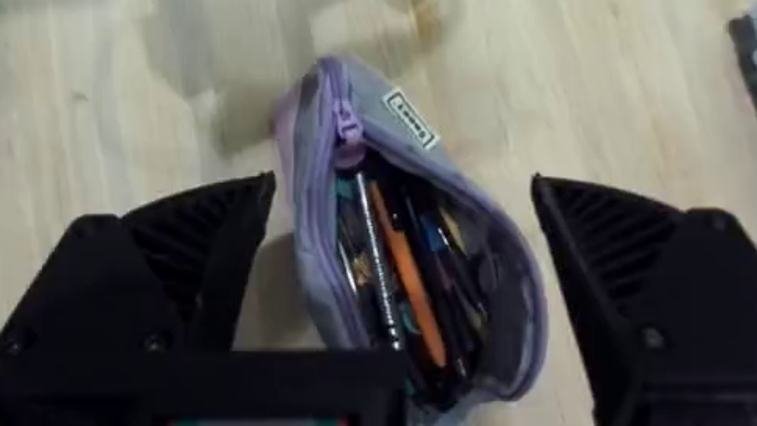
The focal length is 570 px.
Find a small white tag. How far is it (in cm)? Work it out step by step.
Position in the image: (397, 103)
Opposite edges: (388, 92), (432, 145)
Apparent size = sqrt((432 - 388)**2 + (145 - 92)**2) = 69 px
True size ~ 3.9 cm
Depth = focal length * true size / apparent size = 570 * 3.9 / 69 = 32.2 cm
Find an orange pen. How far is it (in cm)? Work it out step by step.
Position in the image: (403, 259)
Opposite edges: (374, 182), (443, 365)
Apparent size = sqrt((443 - 374)**2 + (365 - 182)**2) = 196 px
True size ~ 11.3 cm
Depth = focal length * true size / apparent size = 570 * 11.3 / 196 = 32.9 cm
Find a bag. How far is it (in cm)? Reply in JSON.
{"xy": [345, 114], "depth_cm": 28.3}
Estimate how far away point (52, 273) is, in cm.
12.5
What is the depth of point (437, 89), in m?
0.39
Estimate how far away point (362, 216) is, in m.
0.33
